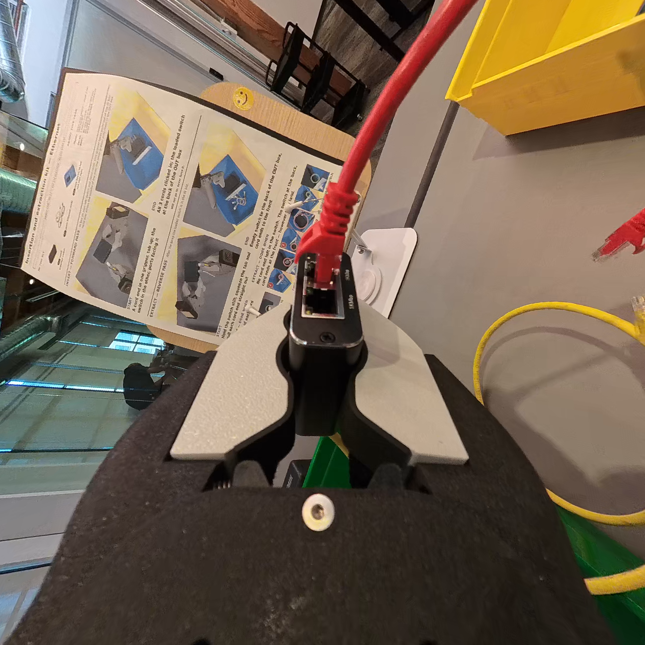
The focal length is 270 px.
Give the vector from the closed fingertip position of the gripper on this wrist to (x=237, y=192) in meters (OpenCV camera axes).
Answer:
(-0.109, -0.159, 0.205)

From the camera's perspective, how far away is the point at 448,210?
0.40 meters

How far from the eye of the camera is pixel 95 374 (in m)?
4.92

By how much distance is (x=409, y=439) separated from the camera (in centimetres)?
6.6

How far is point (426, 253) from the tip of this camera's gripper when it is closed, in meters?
0.33

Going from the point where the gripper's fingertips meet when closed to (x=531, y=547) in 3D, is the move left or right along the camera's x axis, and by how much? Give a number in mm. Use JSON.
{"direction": "right", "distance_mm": 39}

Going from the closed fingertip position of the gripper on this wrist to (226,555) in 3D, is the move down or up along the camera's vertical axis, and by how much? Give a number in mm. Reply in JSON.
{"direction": "down", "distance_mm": 46}

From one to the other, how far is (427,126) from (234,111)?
0.34m

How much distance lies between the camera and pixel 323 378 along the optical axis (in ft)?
0.28

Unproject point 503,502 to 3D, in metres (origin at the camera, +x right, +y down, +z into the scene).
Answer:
(0.037, 0.036, 0.055)

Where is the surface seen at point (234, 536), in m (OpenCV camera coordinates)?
(-0.015, 0.036, 0.046)

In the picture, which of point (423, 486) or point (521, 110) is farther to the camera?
point (521, 110)

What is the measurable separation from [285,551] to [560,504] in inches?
10.95

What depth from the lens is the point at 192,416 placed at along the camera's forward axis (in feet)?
0.23

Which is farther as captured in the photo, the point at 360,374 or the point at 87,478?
the point at 87,478

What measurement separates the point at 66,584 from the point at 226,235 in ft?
1.18

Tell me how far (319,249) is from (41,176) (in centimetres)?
53.1

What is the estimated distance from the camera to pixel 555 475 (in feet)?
0.77

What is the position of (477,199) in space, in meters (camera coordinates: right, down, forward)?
(0.208, -0.165, 0.362)

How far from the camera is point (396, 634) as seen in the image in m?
0.04

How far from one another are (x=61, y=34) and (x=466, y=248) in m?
4.36

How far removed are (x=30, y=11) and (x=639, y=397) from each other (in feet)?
15.25

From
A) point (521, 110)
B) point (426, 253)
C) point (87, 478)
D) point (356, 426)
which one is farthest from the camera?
point (87, 478)

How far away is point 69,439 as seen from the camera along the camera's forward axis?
11.316 feet

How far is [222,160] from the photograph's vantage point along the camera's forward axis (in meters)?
0.34

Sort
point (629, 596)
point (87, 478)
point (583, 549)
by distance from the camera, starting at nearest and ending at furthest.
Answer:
1. point (629, 596)
2. point (583, 549)
3. point (87, 478)

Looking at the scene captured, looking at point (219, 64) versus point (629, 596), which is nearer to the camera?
point (629, 596)
